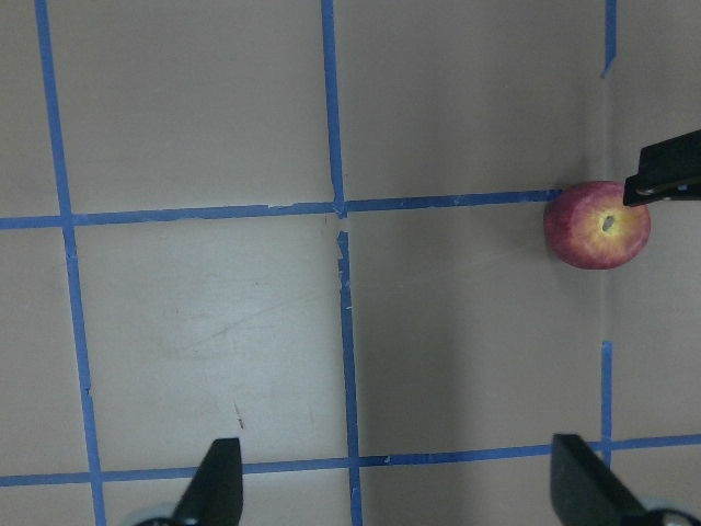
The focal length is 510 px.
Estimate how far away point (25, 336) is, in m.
0.455
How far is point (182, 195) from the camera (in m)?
0.445
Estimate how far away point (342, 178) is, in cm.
44.7
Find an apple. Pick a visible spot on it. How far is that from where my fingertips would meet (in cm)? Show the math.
Where the fingertips would meet: pixel (392, 447), depth ≈ 16.0 cm
Apple: pixel (597, 232), depth ≈ 39.4 cm
Forward = object depth - fingertip depth = 39.4 - 16.0 = 23.4 cm
Right of the fingertips ≈ 17.7 cm
Down from the fingertips ≈ -8.2 cm
Straight-line distance = √(forward² + right² + down²) = √(23.4² + 17.7² + (-8.2)²) = 30.5 cm
